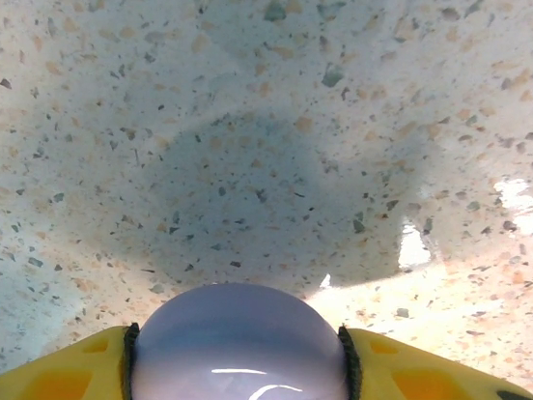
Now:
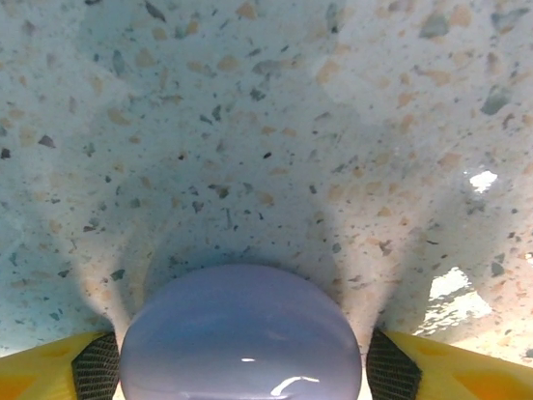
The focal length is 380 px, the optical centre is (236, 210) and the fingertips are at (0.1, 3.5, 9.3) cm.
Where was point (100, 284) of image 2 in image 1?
[47, 204]
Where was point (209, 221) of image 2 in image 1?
[122, 158]
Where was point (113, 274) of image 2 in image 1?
[56, 196]
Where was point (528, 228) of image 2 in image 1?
[379, 190]
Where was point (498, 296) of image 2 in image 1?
[364, 252]
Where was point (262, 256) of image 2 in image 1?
[164, 192]
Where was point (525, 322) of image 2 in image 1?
[391, 280]
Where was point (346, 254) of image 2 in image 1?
[230, 198]
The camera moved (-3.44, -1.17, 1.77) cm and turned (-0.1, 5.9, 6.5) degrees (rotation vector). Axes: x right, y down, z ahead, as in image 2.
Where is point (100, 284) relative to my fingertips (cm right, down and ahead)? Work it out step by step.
Same point in image 1: (47, 204)
Lens distortion: small
Without the rotation = (47, 204) rotated by (0.1, -5.9, -6.5) degrees = (-4, 228)
Parallax in x = -4 − 100 = -104 px
Pixels from centre = -4 − 236 = -240 px
Depth = (focal length × move right − pixels from centre × move ahead) ÷ parallax = (380 × (-3.44) − (-240) × 1.77) ÷ (-104) = (-1307.2 − (-424.8)) ÷ (-104) = -882.4 ÷ (-104) = 8.5 cm
Right of the camera = (x − centre x) × depth ÷ focal length = (100 − 236) × 8.5 ÷ 380 = -3.0 cm
Down from the camera = (y − centre y) × depth ÷ focal length = (284 − 210) × 8.5 ÷ 380 = 1.7 cm
Offset = (right, down, depth) − fingertips = (-3.0, 1.7, 8.5) − (0.1, 3.5, 9.3) = (-3.1, -1.8, -0.8) cm
Between the fingers? no
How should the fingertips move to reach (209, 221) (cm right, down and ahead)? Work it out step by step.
Same point in image 1: (122, 158)
Lens distortion: small
Without the rotation = (122, 158) rotated by (0.1, -5.9, -6.5) degrees = (72, 171)
Parallax in x = 72 − 209 = -137 px
Pixels from centre = 72 − 236 = -164 px
Depth = (focal length × move right − pixels from centre × move ahead) ÷ parallax = (380 × (-3.44) − (-164) × 1.77) ÷ (-137) = (-1307.2 − (-290.28)) ÷ (-137) = -1016.92 ÷ (-137) = 7.4 cm
Right of the camera = (x − centre x) × depth ÷ focal length = (209 − 236) × 7.4 ÷ 380 = -0.5 cm
Down from the camera = (y − centre y) × depth ÷ focal length = (221 − 210) × 7.4 ÷ 380 = 0.2 cm
Offset = (right, down, depth) − fingertips = (-0.5, 0.2, 7.4) − (0.1, 3.5, 9.3) = (-0.6, -3.3, -1.9) cm
Between the fingers? no
